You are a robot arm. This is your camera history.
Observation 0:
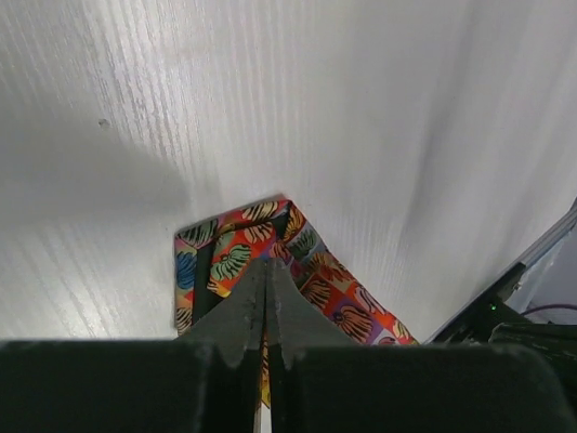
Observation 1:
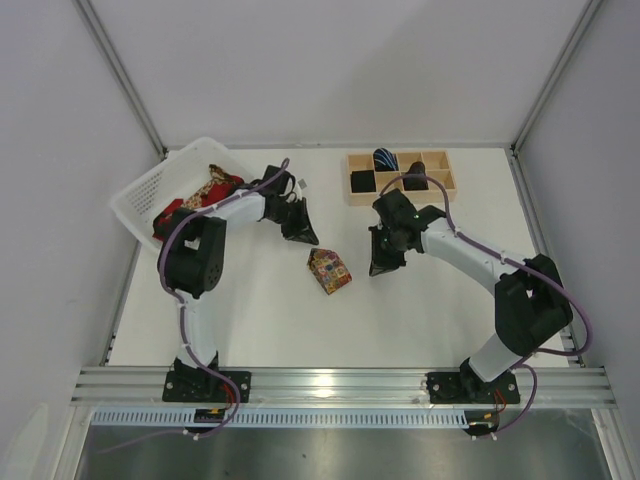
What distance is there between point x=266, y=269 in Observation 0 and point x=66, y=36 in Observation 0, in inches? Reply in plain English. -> A string stretched from point x=266, y=269 in Observation 0 to point x=66, y=36 in Observation 0 would measure 3.3 in.
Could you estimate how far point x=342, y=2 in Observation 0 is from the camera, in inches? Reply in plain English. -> The z-distance from the camera to point x=342, y=2 in Observation 0 is 6.1 in.
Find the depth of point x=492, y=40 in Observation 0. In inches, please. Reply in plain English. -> Point x=492, y=40 in Observation 0 sits 9.5 in from the camera.
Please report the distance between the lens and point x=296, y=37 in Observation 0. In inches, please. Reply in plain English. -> Point x=296, y=37 in Observation 0 sits 5.9 in from the camera.
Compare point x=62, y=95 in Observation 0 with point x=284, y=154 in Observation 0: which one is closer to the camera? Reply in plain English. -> In the depth comparison of point x=62, y=95 in Observation 0 and point x=284, y=154 in Observation 0, the closer one is point x=62, y=95 in Observation 0.
